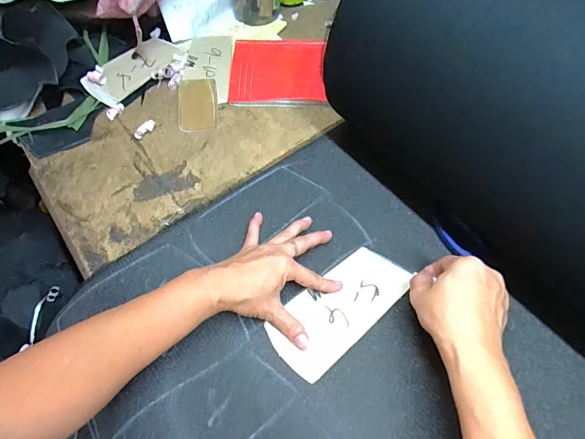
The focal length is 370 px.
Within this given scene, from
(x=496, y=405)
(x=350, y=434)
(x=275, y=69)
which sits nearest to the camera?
(x=496, y=405)

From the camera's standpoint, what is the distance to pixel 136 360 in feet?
0.944

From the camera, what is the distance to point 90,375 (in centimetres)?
25.8

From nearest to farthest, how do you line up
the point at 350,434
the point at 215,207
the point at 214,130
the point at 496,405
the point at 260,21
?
the point at 496,405 < the point at 350,434 < the point at 215,207 < the point at 214,130 < the point at 260,21

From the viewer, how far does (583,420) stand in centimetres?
35.0

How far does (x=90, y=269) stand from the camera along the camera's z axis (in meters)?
0.393

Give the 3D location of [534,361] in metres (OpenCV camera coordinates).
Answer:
(0.226, 0.133, 0.371)

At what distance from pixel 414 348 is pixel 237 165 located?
11.70 inches

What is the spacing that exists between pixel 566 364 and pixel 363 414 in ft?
0.647

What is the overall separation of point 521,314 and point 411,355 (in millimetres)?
124

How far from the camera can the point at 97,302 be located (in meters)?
0.374

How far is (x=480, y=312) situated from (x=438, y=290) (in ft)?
0.110

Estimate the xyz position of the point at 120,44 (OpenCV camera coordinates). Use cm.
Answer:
(-29.4, -29.8, 59.6)

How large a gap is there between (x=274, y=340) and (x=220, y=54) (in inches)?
18.08

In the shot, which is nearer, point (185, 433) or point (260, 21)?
point (185, 433)

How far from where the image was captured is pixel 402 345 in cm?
37.5

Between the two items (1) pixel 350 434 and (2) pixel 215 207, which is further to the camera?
(2) pixel 215 207

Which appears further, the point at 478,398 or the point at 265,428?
the point at 265,428

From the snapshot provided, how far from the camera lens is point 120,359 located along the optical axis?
0.276 metres

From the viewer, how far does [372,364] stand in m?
0.364

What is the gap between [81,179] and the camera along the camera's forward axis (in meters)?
0.458

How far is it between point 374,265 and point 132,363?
0.264 meters

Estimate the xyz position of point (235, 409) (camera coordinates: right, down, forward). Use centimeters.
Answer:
(-5.2, 17.1, 32.6)
